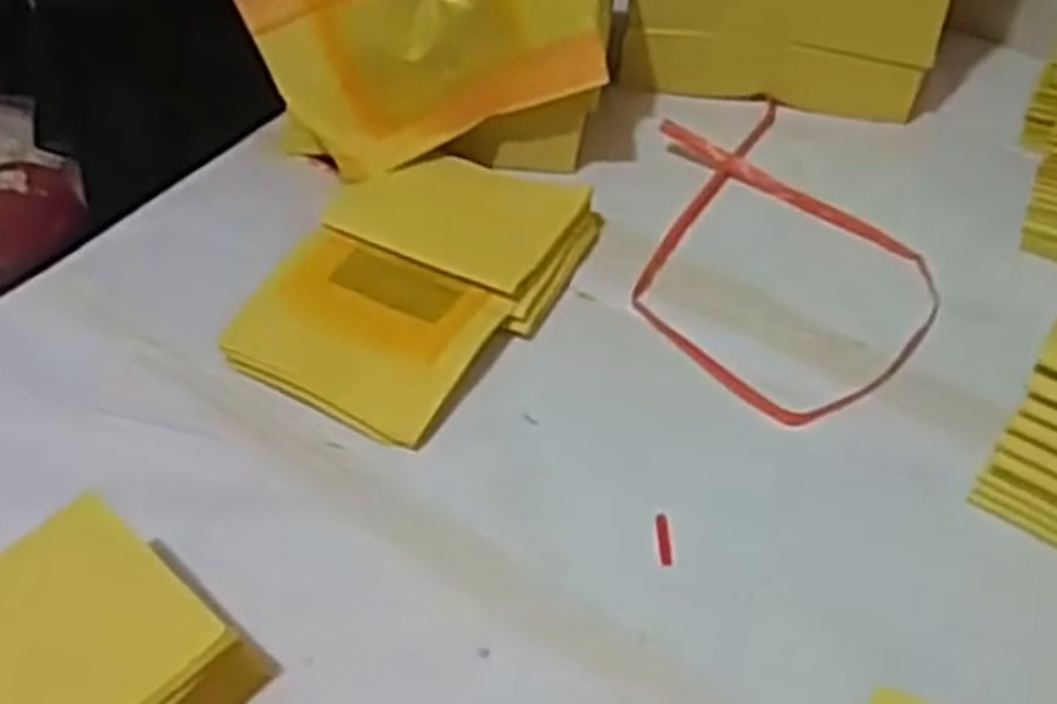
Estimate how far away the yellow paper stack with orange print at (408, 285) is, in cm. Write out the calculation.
Edges: (580, 183), (368, 435)
Real span ≈ 22.3 cm
Apparent span = sqrt((580 - 368)^2 + (435 - 183)^2) = 329 px
Focal length ≈ 1160 px
Distance from the camera = focal length * real span / apparent span = 1160 * 22.3 / 329 = 78.6 cm
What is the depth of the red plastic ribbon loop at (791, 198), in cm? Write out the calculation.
Edges: (660, 126), (898, 374)
Real span ≈ 23.9 cm
Apparent span = sqrt((898 - 660)^2 + (374 - 126)^2) = 344 px
Distance from the camera = focal length * real span / apparent span = 1160 * 23.9 / 344 = 80.6 cm
